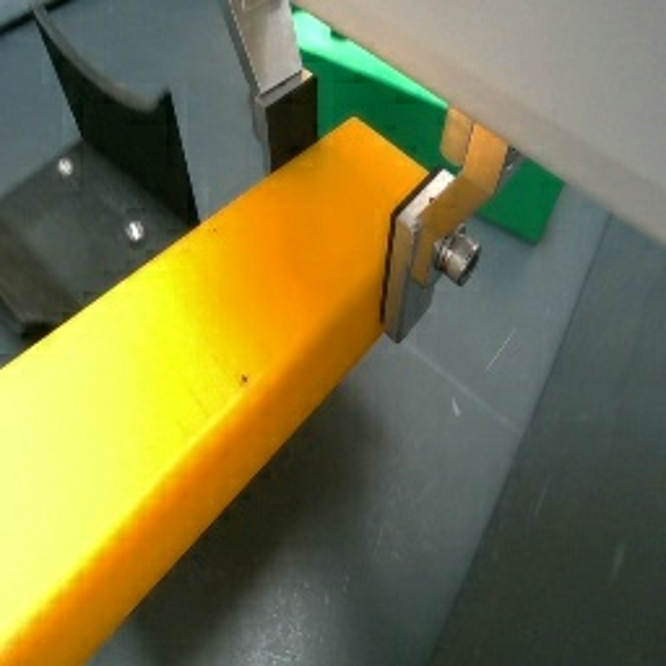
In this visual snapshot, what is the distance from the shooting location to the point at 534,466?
0.18m

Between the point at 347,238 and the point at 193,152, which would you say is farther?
the point at 193,152

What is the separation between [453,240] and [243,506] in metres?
0.13

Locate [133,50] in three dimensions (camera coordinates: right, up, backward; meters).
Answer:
(-0.174, 0.192, -0.365)

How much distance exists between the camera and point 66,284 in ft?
0.77

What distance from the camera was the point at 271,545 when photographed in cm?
18.0

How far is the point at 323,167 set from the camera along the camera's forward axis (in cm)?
15.3

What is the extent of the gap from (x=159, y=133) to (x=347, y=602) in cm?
20.0

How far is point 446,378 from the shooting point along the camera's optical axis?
0.22m

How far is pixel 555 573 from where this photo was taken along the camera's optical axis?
0.475 ft

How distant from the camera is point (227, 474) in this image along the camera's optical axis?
116 mm

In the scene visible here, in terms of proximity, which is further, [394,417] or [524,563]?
[394,417]

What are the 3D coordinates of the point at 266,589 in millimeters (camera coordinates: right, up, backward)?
(-25, -82, -171)

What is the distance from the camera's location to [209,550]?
0.18 m

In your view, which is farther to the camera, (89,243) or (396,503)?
(89,243)

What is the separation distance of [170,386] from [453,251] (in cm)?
8.4

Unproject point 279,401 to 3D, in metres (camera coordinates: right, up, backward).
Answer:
(-0.014, -0.015, -0.121)

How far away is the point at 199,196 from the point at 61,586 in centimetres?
22.4

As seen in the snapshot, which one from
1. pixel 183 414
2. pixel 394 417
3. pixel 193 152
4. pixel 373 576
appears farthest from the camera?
pixel 193 152

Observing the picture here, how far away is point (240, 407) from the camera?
11.0 centimetres

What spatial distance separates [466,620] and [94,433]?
0.14 m

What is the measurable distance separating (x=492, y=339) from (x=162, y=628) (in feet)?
0.64

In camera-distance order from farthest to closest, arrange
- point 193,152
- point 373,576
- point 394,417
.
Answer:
point 193,152 > point 394,417 > point 373,576
